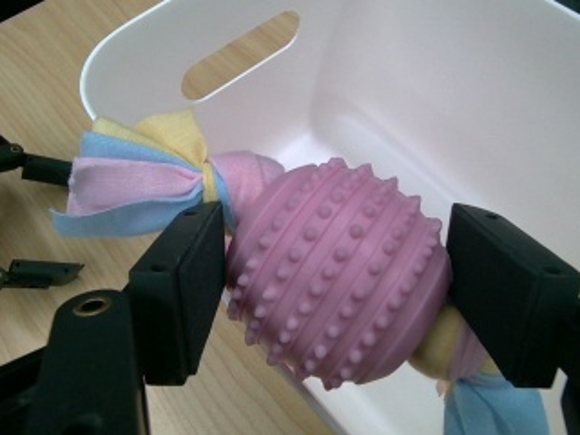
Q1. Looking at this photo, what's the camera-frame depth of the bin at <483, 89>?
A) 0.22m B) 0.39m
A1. A) 0.22m

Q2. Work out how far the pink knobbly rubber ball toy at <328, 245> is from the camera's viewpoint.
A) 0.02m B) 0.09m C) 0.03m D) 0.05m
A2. B) 0.09m

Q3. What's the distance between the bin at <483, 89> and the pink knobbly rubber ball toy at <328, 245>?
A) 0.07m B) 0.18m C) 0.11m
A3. B) 0.18m

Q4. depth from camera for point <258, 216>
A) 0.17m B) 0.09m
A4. B) 0.09m

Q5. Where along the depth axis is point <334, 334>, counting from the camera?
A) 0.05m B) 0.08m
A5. B) 0.08m

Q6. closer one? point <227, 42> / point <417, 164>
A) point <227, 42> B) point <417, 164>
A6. A) point <227, 42>

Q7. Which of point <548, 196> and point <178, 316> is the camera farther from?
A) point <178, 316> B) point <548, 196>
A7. B) point <548, 196>

